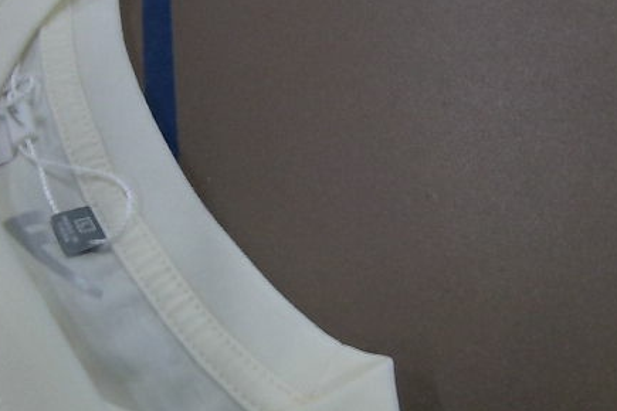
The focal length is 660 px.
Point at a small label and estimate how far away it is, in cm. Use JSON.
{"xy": [75, 226], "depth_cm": 19.8}
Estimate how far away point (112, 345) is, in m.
0.183
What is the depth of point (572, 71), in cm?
21.3
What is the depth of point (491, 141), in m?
0.205
